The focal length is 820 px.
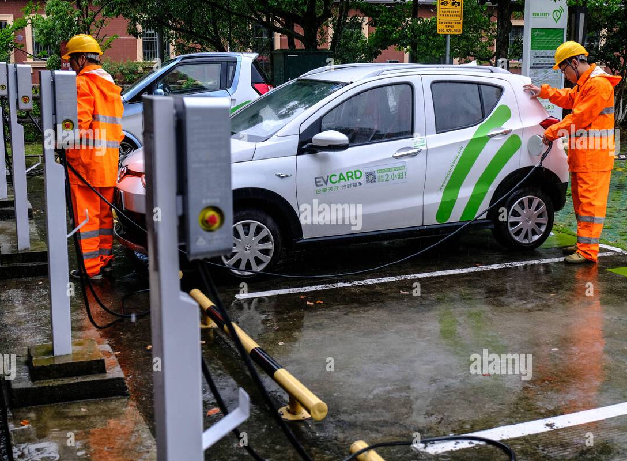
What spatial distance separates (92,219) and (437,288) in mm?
3186

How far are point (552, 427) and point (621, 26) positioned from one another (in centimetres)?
1895

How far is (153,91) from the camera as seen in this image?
45.4ft

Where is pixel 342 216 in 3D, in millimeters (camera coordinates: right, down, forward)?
(269, -130, 7569)

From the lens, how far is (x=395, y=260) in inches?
333

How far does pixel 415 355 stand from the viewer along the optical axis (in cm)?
574

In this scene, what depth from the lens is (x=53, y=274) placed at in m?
4.93

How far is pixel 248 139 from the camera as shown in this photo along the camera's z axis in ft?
25.0

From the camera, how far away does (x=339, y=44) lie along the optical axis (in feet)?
67.6

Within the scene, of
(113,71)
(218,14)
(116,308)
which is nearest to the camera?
(116,308)

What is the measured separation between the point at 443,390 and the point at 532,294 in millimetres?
2425

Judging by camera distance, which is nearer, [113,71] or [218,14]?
[218,14]

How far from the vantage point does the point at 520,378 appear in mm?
5315

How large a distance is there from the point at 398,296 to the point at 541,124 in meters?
2.58

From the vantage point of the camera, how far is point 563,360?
5.60 m

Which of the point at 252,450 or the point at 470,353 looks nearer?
the point at 252,450

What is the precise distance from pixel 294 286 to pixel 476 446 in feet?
11.1

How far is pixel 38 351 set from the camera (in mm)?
5019

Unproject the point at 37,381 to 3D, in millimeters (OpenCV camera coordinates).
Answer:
(-1600, 873, 4781)

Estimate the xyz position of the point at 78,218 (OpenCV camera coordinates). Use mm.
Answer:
(-2143, -107, 7549)

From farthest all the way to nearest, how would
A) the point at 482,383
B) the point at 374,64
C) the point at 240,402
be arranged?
the point at 374,64 > the point at 482,383 > the point at 240,402

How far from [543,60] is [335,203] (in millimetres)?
6125
